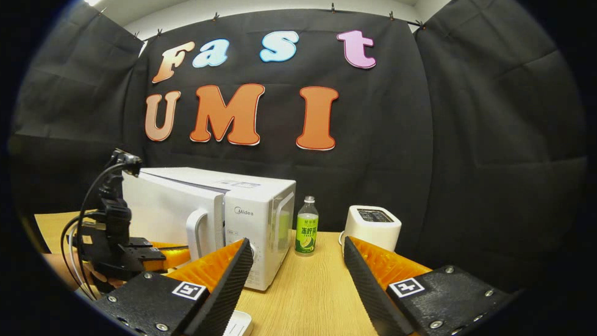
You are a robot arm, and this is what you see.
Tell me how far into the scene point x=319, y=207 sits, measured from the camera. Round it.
0.77 m.

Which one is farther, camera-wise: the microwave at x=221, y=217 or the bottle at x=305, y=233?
The bottle.

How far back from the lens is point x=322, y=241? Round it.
0.65 m.

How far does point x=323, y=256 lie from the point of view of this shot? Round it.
0.54 m.

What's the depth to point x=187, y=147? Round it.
0.79 m.

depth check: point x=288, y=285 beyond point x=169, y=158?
No.

